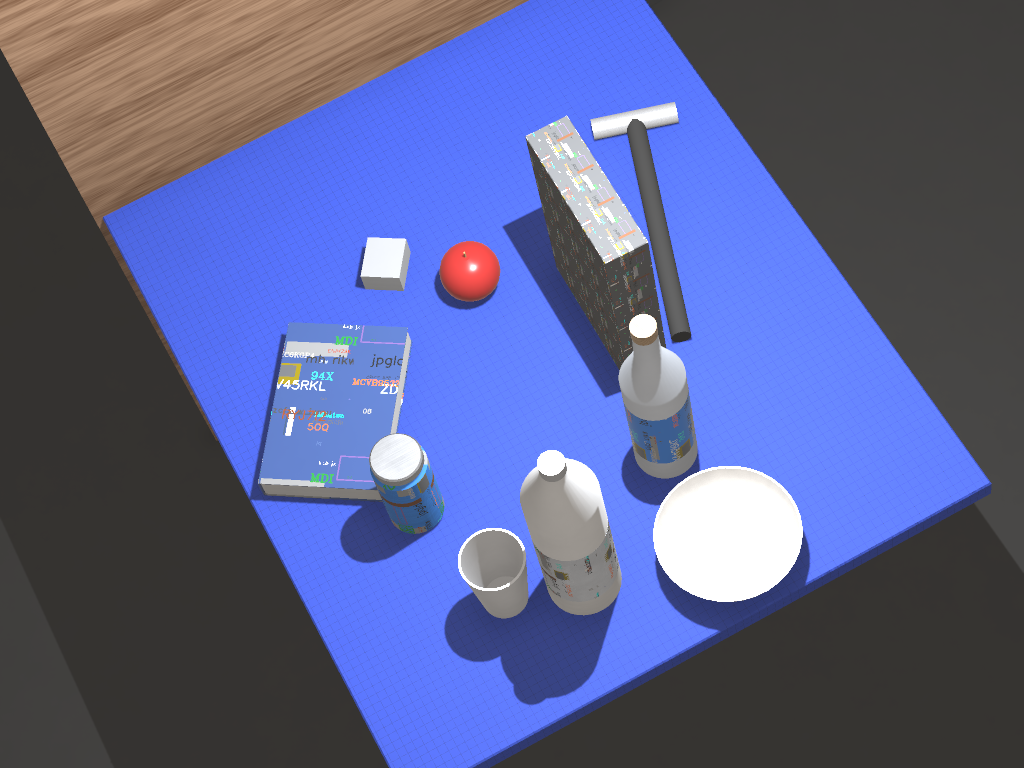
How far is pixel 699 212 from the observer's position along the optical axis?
9.845 feet

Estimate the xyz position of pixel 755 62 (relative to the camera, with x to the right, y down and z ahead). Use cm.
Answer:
(39.5, -52.1, 387.6)

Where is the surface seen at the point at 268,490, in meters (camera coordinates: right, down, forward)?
(-0.294, 0.129, 2.888)

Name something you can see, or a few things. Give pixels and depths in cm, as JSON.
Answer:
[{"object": "hammer", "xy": [652, 202], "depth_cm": 298.7}, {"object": "bottle", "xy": [657, 403], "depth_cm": 266.9}]

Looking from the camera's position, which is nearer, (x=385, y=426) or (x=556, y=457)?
(x=556, y=457)

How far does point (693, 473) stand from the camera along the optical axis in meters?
2.831

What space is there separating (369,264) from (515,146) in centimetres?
25.8

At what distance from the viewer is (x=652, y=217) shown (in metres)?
2.978

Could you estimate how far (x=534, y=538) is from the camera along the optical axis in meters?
2.618

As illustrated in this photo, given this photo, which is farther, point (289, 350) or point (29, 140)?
point (29, 140)

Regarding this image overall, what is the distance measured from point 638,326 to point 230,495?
1.212m

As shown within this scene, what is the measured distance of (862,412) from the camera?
111.73 inches

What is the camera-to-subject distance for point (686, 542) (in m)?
2.782

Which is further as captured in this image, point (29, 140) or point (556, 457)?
point (29, 140)

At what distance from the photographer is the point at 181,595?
3.567 m

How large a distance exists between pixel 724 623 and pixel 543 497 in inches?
12.76

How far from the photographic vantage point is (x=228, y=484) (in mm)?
3645

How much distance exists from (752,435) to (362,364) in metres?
0.484
